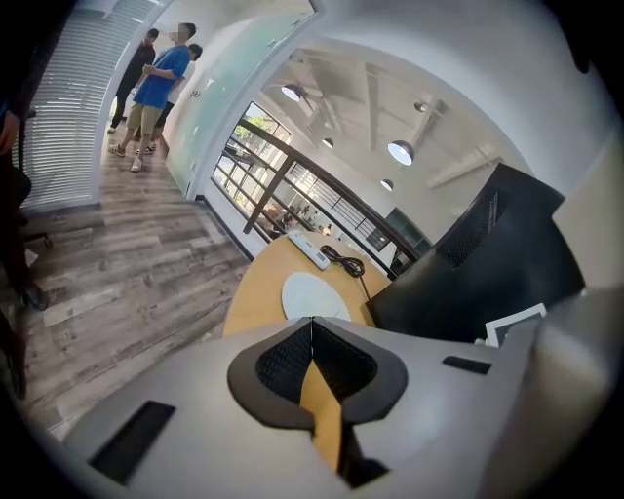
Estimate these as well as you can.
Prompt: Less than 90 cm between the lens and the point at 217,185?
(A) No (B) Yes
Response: (A) No

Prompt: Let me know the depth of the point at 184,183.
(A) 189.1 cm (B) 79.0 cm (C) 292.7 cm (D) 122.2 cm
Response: (D) 122.2 cm

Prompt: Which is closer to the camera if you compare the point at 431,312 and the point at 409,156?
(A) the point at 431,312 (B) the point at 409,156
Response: (A) the point at 431,312

